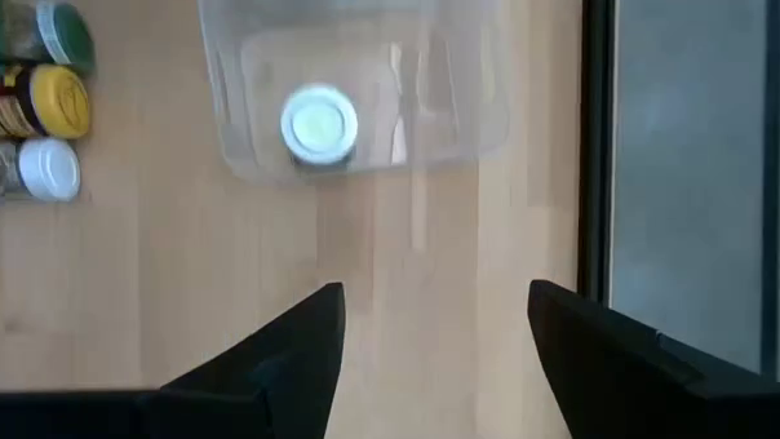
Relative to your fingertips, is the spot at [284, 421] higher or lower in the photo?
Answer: lower
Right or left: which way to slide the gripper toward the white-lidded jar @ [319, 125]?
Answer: left
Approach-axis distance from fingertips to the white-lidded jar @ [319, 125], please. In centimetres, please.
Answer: approx. 15.9 cm
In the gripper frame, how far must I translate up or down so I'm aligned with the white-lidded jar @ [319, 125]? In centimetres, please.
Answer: 2.8 cm up
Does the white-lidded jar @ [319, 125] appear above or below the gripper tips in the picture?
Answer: above
